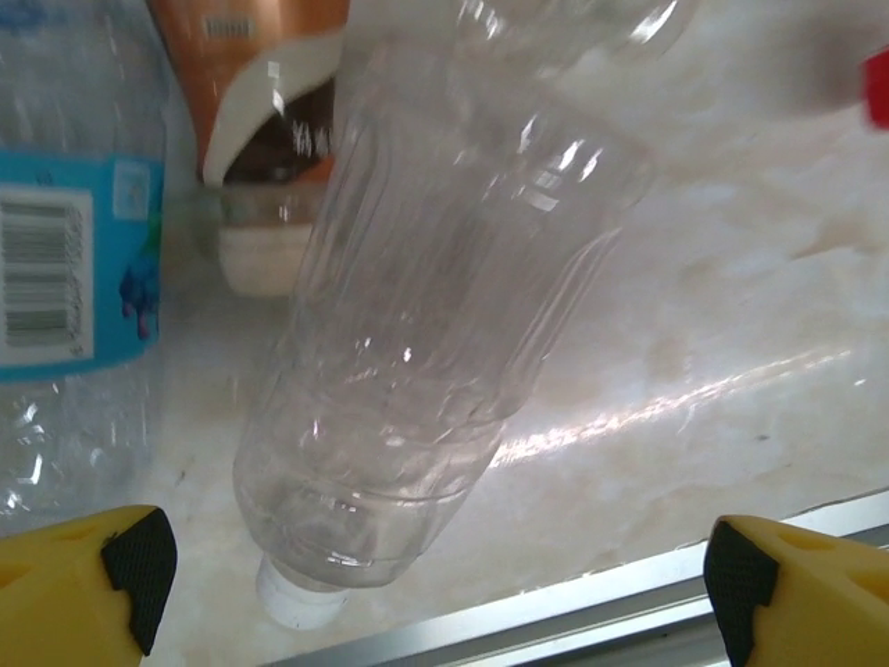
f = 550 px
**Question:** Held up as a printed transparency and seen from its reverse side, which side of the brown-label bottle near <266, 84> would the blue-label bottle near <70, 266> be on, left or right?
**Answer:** Right.

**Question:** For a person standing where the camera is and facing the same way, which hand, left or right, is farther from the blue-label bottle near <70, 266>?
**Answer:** Right.

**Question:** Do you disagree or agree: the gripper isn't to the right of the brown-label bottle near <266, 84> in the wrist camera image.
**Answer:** Disagree.

